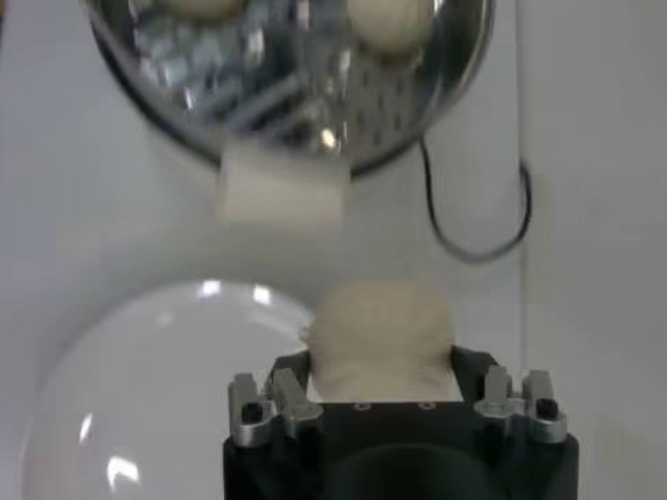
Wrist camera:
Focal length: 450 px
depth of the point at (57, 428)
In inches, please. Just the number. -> 16.1
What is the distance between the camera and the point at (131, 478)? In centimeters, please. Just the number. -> 42.1
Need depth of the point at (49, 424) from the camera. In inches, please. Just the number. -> 16.0
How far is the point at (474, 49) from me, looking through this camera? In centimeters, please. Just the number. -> 33.2
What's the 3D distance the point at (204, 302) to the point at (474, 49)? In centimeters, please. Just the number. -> 33.1
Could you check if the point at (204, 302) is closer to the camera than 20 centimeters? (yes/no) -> no
